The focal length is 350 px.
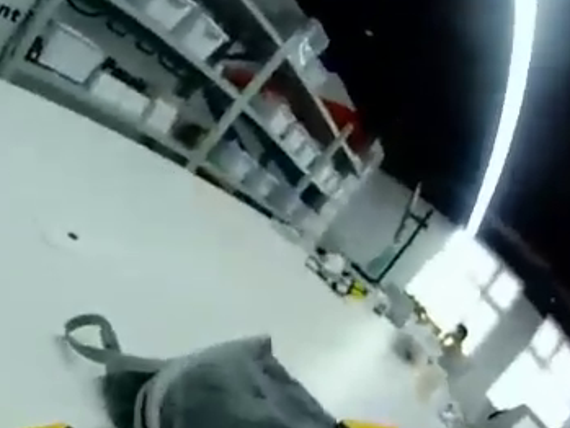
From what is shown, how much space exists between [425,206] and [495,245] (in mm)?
1455

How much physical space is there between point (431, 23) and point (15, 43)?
9.935ft

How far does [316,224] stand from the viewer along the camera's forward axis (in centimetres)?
498.5

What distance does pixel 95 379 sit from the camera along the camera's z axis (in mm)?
144

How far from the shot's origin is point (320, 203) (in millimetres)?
4981

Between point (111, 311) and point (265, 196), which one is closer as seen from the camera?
point (111, 311)

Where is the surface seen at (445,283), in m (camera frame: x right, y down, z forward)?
(2.733, 1.009, 5.306)

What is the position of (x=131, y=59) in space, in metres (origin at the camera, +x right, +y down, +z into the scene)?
(-1.069, -1.224, 2.274)

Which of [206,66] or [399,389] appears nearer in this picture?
[399,389]

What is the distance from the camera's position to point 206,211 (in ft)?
2.420

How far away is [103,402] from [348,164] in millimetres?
4604

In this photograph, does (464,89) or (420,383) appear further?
(464,89)

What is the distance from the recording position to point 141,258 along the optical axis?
30.7 centimetres

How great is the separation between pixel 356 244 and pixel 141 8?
4.775 meters

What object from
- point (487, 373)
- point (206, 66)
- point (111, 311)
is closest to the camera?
point (111, 311)

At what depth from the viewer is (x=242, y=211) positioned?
1.153 m

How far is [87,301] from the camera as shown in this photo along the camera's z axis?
194 millimetres

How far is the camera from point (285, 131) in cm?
316.5

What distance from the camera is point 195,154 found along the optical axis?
245.7cm

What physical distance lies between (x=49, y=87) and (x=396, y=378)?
8.058 feet

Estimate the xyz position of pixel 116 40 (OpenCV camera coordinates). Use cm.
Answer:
(-110.6, -132.7, 208.9)

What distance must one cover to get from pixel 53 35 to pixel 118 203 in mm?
1822

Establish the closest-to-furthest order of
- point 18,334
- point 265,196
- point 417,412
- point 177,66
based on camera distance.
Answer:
1. point 18,334
2. point 417,412
3. point 177,66
4. point 265,196
